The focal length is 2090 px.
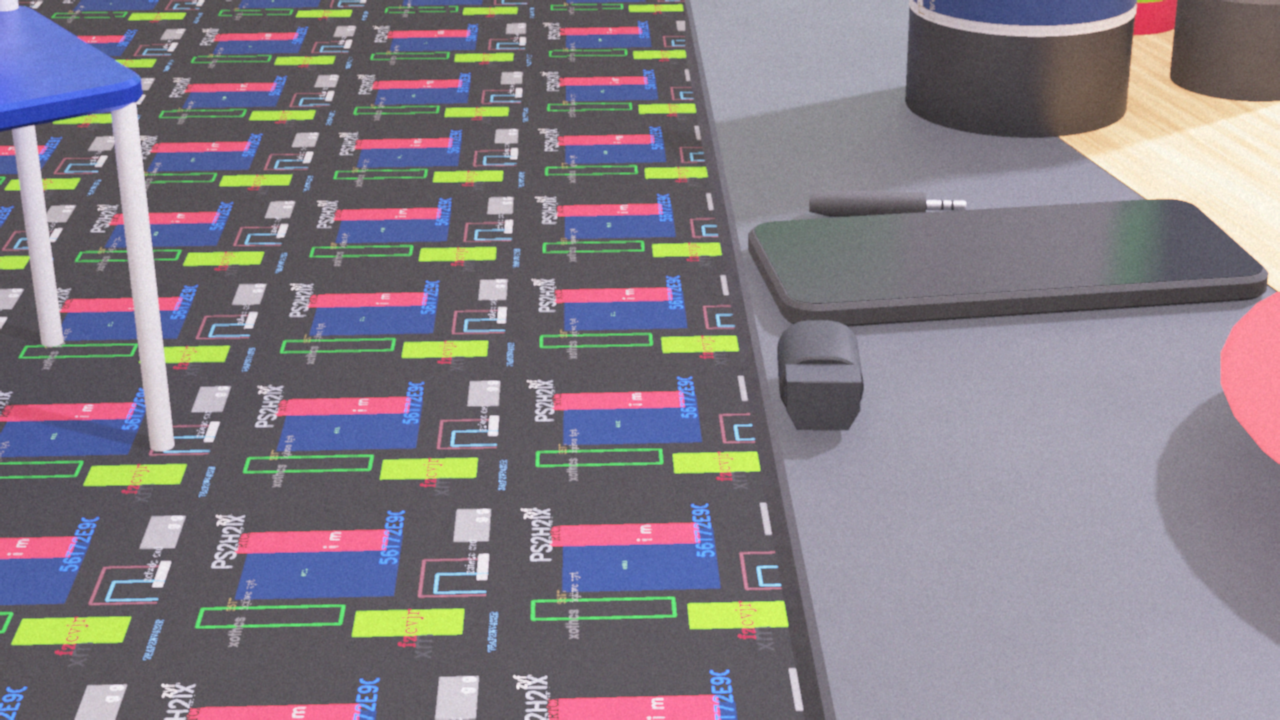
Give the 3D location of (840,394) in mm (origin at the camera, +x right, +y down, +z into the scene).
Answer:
(54, 9, 565)

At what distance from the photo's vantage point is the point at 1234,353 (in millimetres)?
563

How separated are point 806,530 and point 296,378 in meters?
2.237

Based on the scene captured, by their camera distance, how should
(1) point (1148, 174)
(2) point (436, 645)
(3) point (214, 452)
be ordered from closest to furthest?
(1) point (1148, 174) < (2) point (436, 645) < (3) point (214, 452)

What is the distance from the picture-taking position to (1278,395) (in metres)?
0.551

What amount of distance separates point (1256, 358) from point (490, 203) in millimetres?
2775

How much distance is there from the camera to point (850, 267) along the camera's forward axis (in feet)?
2.167

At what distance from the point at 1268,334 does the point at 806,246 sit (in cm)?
15.8

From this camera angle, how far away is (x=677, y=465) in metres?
2.475

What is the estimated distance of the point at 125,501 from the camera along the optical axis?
240.5 cm

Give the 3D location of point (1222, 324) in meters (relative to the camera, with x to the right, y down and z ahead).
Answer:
(0.178, -0.011, 0.639)

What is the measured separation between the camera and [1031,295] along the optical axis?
2.105 ft

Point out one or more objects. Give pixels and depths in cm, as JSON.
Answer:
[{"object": "phone", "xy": [1001, 262], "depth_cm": 66.3}]

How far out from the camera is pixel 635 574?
224.4cm

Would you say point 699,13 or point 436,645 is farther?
point 436,645

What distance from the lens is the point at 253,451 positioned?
251.8cm

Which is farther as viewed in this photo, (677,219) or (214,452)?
(677,219)

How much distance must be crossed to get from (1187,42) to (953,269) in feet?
0.818
